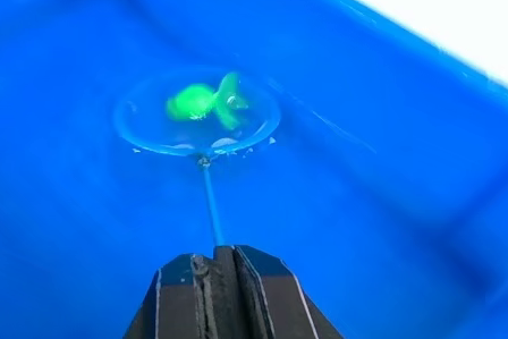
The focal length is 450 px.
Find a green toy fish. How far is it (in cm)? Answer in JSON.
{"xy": [199, 100], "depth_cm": 19.6}
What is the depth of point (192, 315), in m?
0.065
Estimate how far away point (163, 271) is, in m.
0.075
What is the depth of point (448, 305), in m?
0.164
